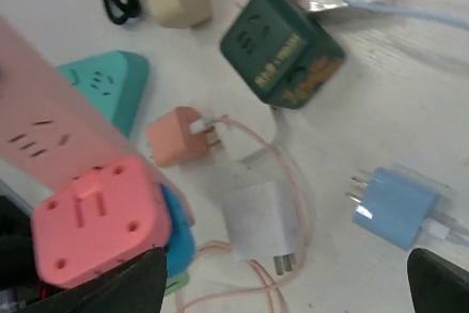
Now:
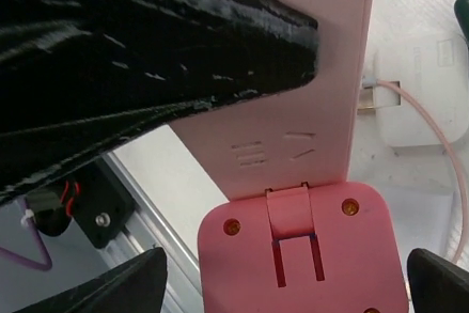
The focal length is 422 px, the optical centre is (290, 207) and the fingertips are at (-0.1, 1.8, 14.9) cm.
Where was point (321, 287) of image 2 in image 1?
[103, 219]
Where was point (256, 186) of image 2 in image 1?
[66, 178]
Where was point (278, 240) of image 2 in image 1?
[78, 202]
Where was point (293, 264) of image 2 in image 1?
[87, 211]
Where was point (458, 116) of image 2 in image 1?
[268, 124]
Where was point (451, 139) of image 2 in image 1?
[268, 140]
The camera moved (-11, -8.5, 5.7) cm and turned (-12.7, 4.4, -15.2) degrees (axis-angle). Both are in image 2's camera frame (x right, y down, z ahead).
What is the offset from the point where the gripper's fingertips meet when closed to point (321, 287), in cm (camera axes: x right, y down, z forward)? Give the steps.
Same point in image 1: (103, 219)
Lens distortion: small
Without the rotation = (103, 219) rotated by (12.7, -4.4, 15.2) degrees = (73, 66)
Parallax in x = 73 - 321 = -248 px
Pixels from centre = 73 - 290 = -217 px
Depth = (focal length * move right - pixels from centre * move ahead) / parallax = (422 * (-11) - (-217) * 5.7) / (-248) = (-4642 - (-1236.9)) / (-248) = -3405.1 / (-248) = 13.7 cm
Right of the camera = (x - centre x) * depth / focal length = (321 - 290) * 13.7 / 422 = 1.0 cm
Down from the camera = (y - centre y) * depth / focal length = (287 - 207) * 13.7 / 422 = 2.6 cm
From the fingertips = (right, down, depth) - fingertips = (1.0, 2.6, 13.7) - (-0.1, 1.8, 14.9) = (1.1, 0.8, -1.2) cm
Is that point where the fingertips would close? yes
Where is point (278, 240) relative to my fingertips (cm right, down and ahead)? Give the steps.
Same point in image 1: (78, 202)
Lens distortion: small
Without the rotation = (78, 202) rotated by (12.7, -4.4, 15.2) degrees = (48, 39)
Parallax in x = 48 - 278 = -230 px
Pixels from centre = 48 - 290 = -242 px
Depth = (focal length * move right - pixels from centre * move ahead) / parallax = (422 * (-11) - (-242) * 5.7) / (-230) = (-4642 - (-1379.4)) / (-230) = -3262.6 / (-230) = 14.2 cm
Right of the camera = (x - centre x) * depth / focal length = (278 - 290) * 14.2 / 422 = -0.4 cm
Down from the camera = (y - centre y) * depth / focal length = (240 - 207) * 14.2 / 422 = 1.1 cm
From the fingertips = (right, down, depth) - fingertips = (-0.4, 1.1, 14.2) - (-0.1, 1.8, 14.9) = (-0.3, -0.7, -0.7) cm
Is that point where the fingertips would close? yes
